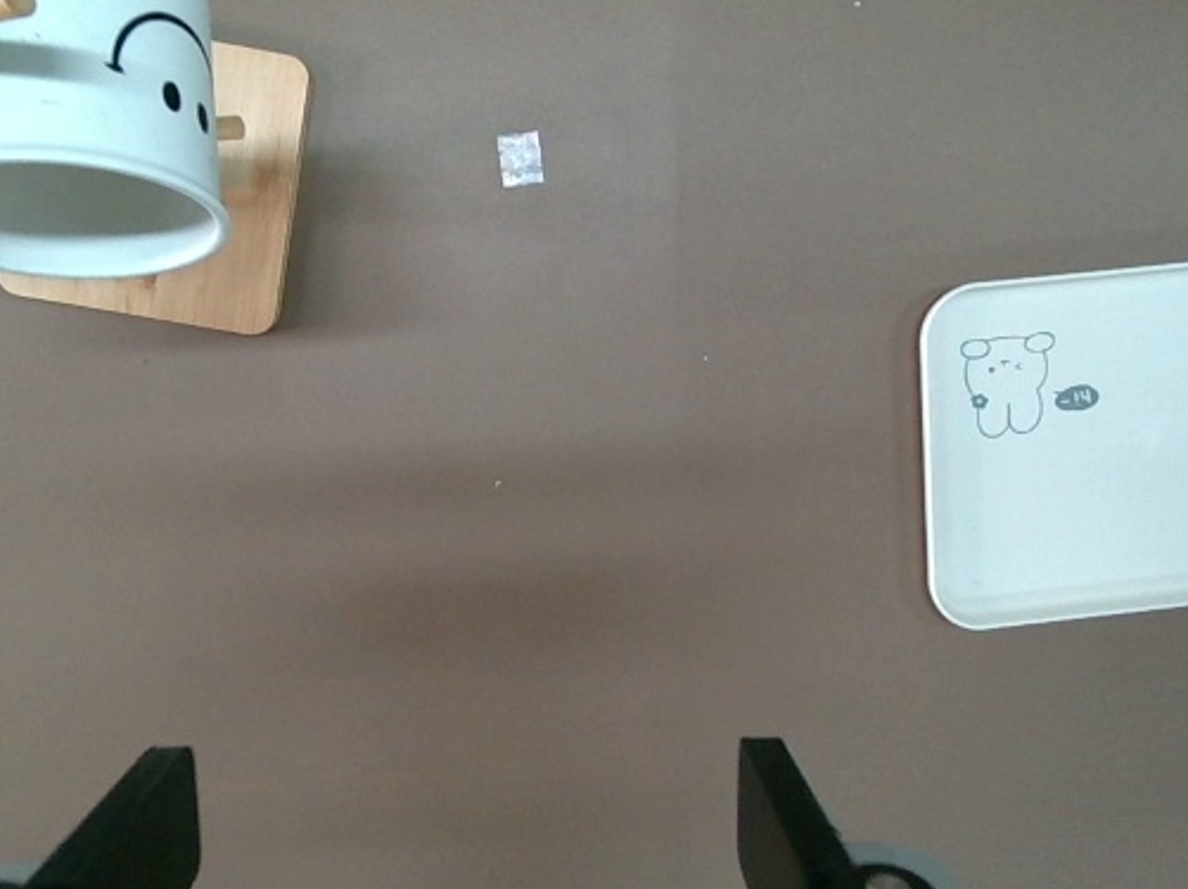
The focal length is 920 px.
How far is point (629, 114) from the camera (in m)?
0.540
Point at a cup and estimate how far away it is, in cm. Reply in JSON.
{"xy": [53, 133], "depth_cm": 24.3}
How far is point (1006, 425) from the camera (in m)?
0.571
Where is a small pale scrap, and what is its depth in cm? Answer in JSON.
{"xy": [520, 167], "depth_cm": 54.2}
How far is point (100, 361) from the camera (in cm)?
54.6
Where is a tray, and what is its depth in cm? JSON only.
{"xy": [1101, 404], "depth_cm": 57.2}
